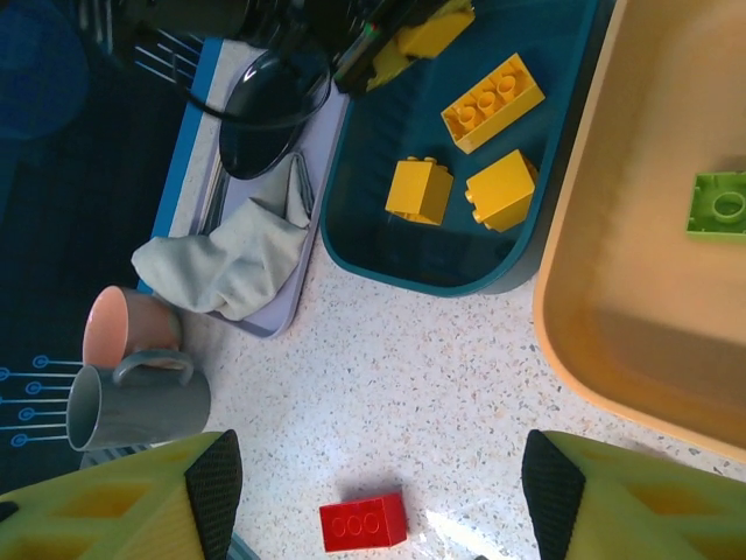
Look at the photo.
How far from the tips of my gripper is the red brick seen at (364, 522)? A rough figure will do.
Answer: Approximately 10 in
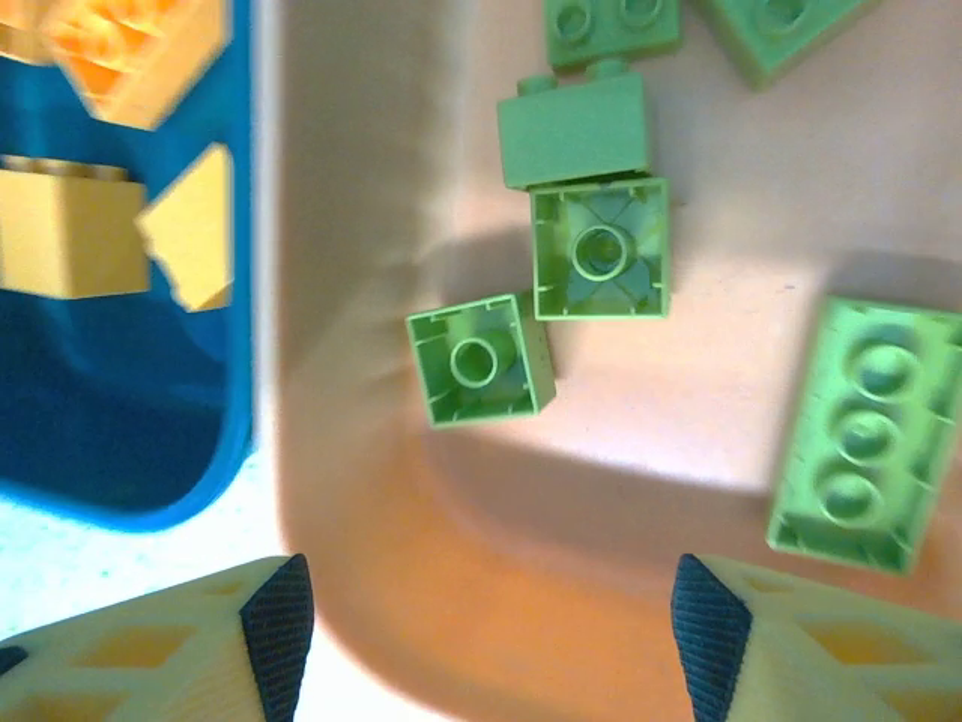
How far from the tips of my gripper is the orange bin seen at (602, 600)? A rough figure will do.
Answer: Approximately 3 in
